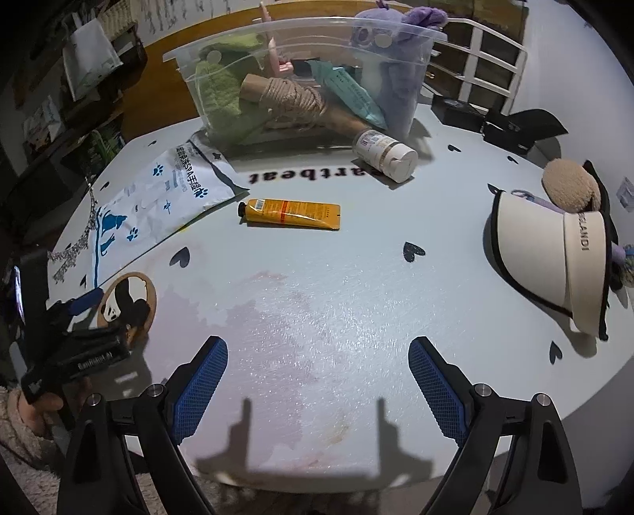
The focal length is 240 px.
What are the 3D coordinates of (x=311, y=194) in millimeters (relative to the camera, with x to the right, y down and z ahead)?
(-9, -94, 287)

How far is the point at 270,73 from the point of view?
0.25m

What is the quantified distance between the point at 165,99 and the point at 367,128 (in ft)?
3.91

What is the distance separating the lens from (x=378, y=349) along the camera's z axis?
0.614ft

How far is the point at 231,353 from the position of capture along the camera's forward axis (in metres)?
0.19

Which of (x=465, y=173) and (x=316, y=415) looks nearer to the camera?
(x=316, y=415)

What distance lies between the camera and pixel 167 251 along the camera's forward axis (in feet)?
0.83

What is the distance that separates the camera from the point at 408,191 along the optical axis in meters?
0.29

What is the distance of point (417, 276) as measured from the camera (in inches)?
8.69

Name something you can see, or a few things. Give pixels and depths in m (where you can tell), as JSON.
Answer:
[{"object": "clear plastic container", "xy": [300, 82]}, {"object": "orange tube", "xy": [291, 214], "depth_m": 0.252}, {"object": "white pet-print bag", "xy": [158, 197], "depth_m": 0.289}, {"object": "silvery chain", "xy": [85, 234]}, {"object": "white bottle", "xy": [386, 155], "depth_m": 0.266}, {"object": "cream visor cap", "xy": [555, 261]}]

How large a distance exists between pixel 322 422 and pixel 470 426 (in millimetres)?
128

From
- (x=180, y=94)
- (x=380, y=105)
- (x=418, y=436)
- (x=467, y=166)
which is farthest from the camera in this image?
(x=180, y=94)

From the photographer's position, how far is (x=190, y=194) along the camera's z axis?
27.7 cm

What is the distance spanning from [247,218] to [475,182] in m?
0.33

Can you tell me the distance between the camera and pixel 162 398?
0.212ft

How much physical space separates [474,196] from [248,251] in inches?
12.04

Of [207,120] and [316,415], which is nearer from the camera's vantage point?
[316,415]

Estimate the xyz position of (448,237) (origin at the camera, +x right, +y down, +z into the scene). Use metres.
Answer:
(0.144, -0.039, 0.244)
